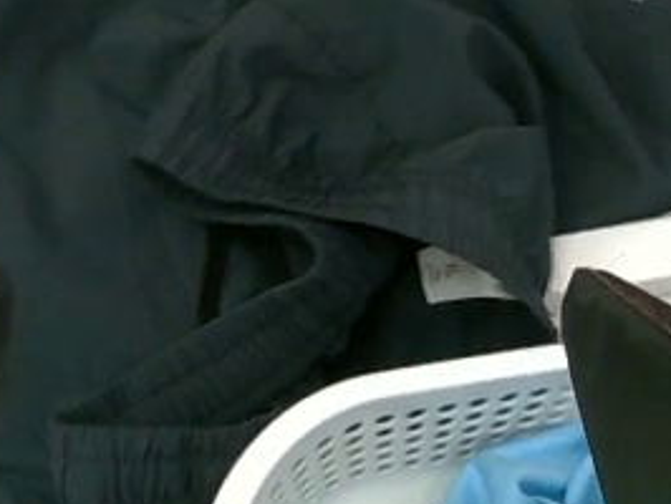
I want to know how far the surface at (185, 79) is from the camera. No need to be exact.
Approximately 42 centimeters.
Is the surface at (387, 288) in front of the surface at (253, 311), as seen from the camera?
No.
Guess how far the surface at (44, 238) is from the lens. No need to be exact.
Approximately 41 centimeters.
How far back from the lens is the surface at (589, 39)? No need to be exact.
Approximately 49 centimeters.
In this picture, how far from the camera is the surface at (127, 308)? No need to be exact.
Approximately 41 centimeters.
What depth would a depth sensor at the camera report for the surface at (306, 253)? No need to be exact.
Approximately 41 centimeters.
